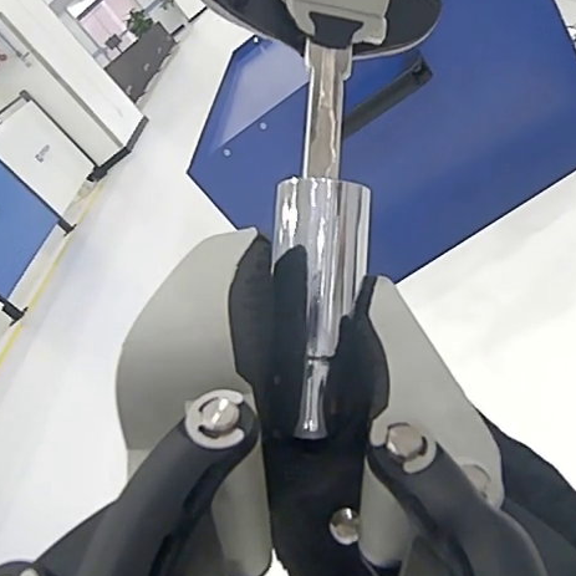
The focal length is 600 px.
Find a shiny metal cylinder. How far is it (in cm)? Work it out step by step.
Pixel: (321, 215)
Endpoints: (312, 437), (323, 177)
Apparent size = √((323 − 312)² + (437 − 177)²) = 260 px
Physical size ≈ 5.2 cm
Depth = focal length × physical size / apparent size = 600 × 5.2 / 260 = 12.0 cm
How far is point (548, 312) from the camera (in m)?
0.489
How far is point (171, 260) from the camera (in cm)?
314.5
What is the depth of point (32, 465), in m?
2.408
